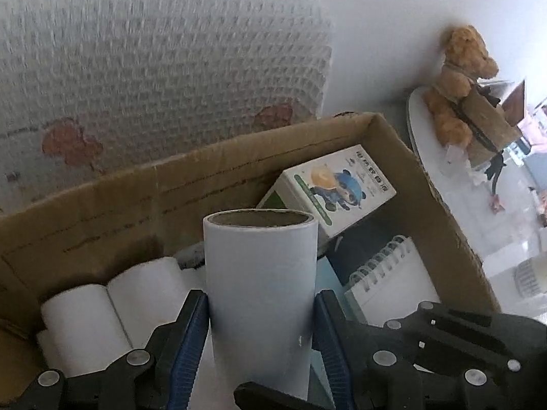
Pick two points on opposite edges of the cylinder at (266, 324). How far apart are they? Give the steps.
Physical size ≈ 3.8 cm
Opposite edges: (211, 324), (311, 324)
Size in the image = 311 - 211 = 100 px
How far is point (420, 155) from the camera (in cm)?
52.2
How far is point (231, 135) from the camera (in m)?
0.248
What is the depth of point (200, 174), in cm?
15.4
